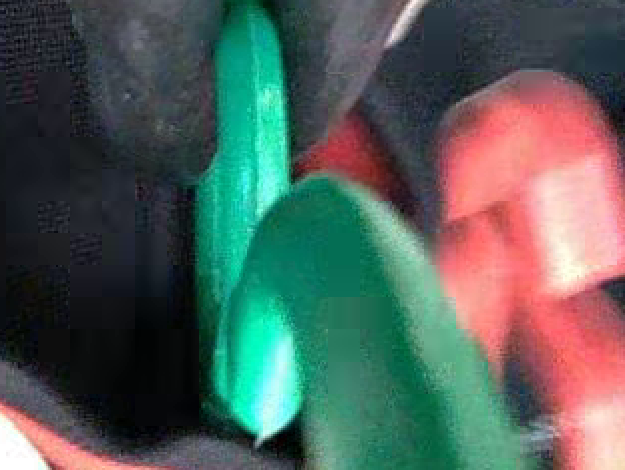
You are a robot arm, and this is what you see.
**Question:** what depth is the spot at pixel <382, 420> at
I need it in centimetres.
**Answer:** about 4.2 cm

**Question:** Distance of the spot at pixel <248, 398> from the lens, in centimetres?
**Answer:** about 7.8 cm

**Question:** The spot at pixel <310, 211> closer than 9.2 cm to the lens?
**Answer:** yes

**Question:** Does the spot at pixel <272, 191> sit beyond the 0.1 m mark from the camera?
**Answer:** no

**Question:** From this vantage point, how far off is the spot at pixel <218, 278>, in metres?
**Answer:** about 0.082 m

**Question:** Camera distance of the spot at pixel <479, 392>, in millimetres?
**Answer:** about 42 mm

